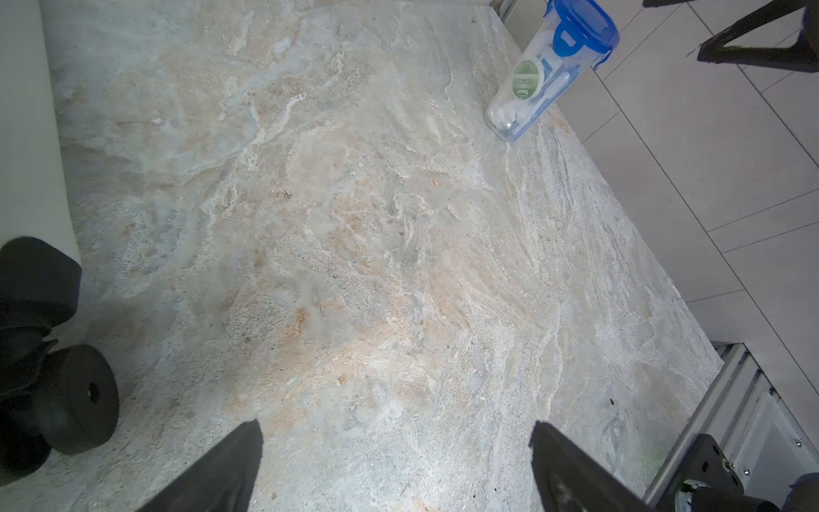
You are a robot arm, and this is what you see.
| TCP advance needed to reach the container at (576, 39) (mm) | 330 |
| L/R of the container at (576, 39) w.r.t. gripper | right |
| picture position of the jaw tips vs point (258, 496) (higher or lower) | higher |
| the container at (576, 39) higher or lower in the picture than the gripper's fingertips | higher |
